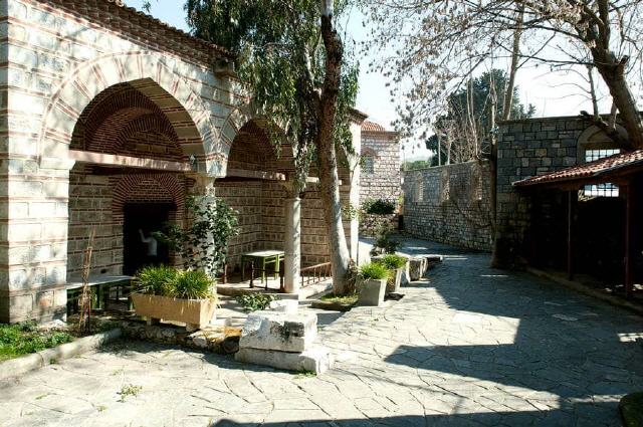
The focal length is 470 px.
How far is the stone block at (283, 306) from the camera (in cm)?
615.2
